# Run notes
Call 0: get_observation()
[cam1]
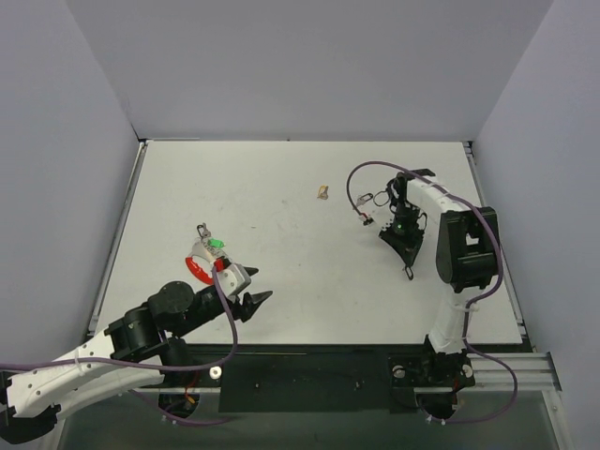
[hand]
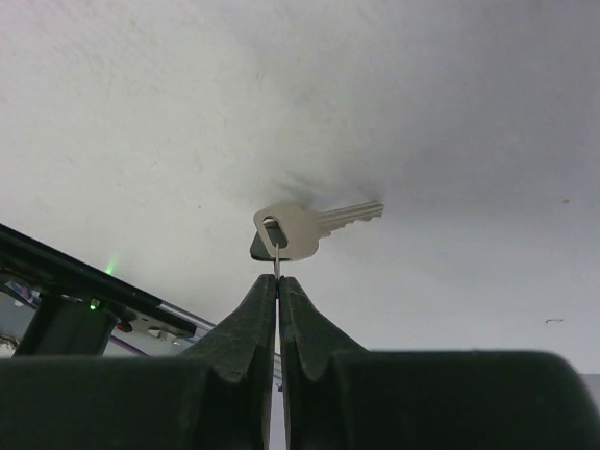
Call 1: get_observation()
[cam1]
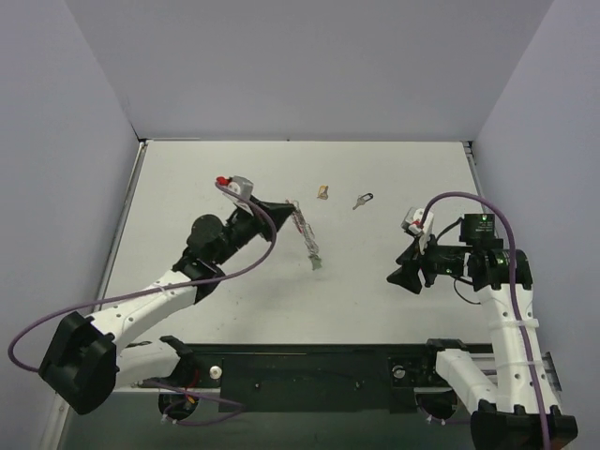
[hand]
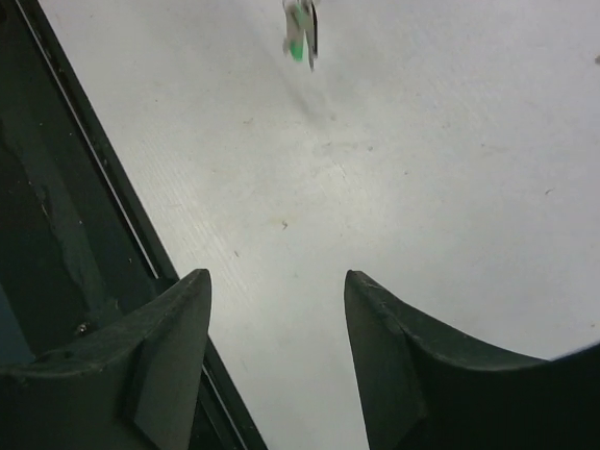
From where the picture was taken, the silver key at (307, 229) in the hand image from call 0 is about 0.167m away.
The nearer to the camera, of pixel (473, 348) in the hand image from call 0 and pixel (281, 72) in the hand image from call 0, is pixel (281, 72) in the hand image from call 0.
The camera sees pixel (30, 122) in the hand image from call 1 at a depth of 0.399m.
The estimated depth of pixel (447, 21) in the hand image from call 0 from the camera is 0.100m.
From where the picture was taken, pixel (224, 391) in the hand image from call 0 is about 0.042m away.
